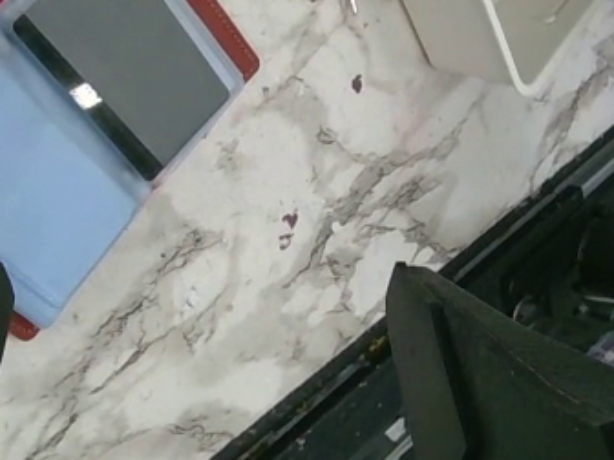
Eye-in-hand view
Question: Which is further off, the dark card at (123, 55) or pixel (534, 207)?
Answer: pixel (534, 207)

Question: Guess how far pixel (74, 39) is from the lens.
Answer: about 25.4 centimeters

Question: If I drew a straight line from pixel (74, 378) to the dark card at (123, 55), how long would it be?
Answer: about 13.9 centimeters

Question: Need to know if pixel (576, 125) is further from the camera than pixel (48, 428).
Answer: yep

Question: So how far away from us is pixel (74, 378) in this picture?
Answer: about 30.3 centimeters

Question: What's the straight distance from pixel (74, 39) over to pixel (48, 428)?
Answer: about 16.4 centimeters

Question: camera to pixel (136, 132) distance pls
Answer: about 28.2 centimeters

